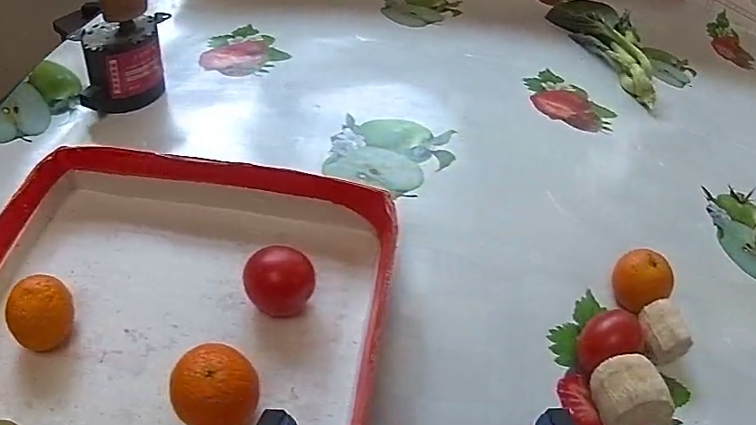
[request] Say the red-rimmed tray @ (151, 238) is blown rightward. Does it drift toward the middle or the edge of the image?
[reply] the middle
[request] Turning the picture 90 degrees anticlockwise into portrait, which half would hold the red-rimmed tray @ (151, 238), the top or bottom?
[reply] bottom
